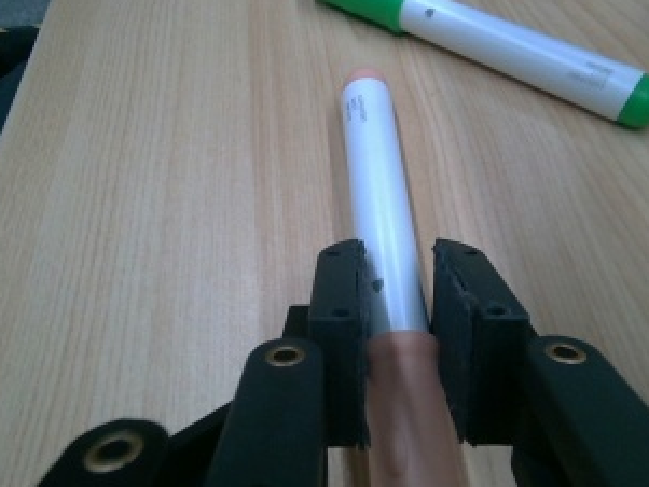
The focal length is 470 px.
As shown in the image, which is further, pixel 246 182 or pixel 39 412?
pixel 246 182

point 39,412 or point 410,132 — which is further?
point 410,132

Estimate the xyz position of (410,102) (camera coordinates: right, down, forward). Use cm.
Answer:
(2.8, -4.6, 15.2)

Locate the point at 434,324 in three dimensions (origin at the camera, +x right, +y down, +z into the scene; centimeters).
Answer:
(2.1, 1.6, 8.9)

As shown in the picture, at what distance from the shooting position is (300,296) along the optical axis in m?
0.117

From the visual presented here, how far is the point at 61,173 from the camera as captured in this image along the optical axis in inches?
5.87

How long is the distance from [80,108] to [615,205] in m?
0.171

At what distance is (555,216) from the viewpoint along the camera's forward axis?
0.123 metres

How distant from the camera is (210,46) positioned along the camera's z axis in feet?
0.584

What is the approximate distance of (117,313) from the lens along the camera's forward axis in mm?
120

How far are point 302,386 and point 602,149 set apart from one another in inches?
4.76

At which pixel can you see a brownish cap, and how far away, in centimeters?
[408,401], 8.0 centimeters

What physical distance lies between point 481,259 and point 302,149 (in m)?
0.078

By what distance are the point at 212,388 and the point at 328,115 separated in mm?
91

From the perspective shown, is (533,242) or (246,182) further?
(246,182)

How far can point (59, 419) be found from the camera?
0.353ft

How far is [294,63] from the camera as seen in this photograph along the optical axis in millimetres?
168

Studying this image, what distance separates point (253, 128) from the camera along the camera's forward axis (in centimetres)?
15.2
